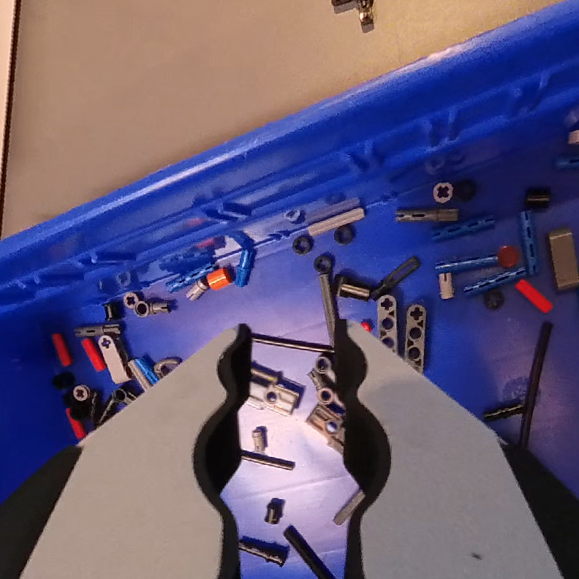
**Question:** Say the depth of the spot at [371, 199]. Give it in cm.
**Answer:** It's about 23.8 centimeters away.

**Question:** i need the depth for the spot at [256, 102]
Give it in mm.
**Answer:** 258 millimeters or so.

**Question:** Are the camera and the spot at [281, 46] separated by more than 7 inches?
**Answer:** Yes

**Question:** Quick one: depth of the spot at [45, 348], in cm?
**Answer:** It's roughly 28.7 centimeters from the lens.

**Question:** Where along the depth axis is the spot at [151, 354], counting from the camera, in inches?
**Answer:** Somewhere near 10.9 inches.

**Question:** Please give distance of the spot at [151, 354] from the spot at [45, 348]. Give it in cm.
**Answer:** 5.5 centimeters or so.

